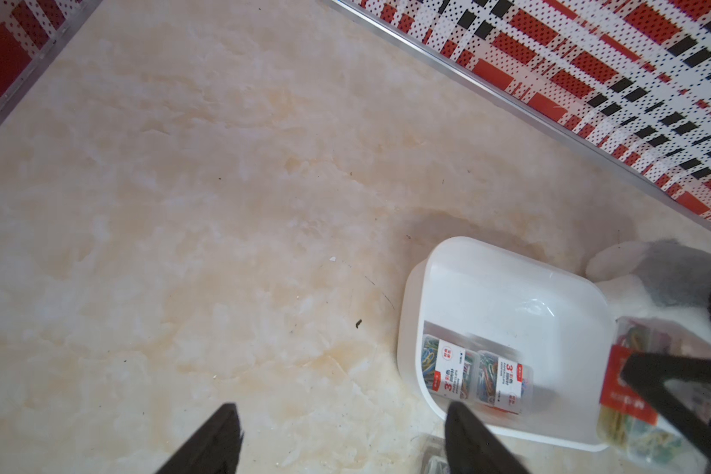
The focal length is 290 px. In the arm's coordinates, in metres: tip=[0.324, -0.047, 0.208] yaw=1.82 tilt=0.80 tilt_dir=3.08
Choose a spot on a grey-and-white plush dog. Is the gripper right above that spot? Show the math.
Grey-and-white plush dog: at (661, 279)
Where the gripper would land: (279, 370)
Offset right in the picture ≈ 0.414 m
Offset up in the picture ≈ 0.087 m
Picture right, in the arm's axes = (cos(yaw), sin(yaw)) = (cos(1.82), sin(1.82)) = (-0.247, 0.969)
Picture up, in the arm's axes = (-sin(yaw), cos(yaw)) = (-0.969, -0.247)
Move = offset right × picture right + offset up × picture up = 0.414 × (-0.247, 0.969) + 0.087 × (-0.969, -0.247) = (-0.187, 0.380) m
Goal = tip + move = (0.324, -0.047) + (-0.187, 0.380) = (0.137, 0.333) m
Distance to move = √((-0.187)² + 0.380²) = 0.424 m
Lined up (within 0.02 m)? 0.424 ≥ 0.02, so no
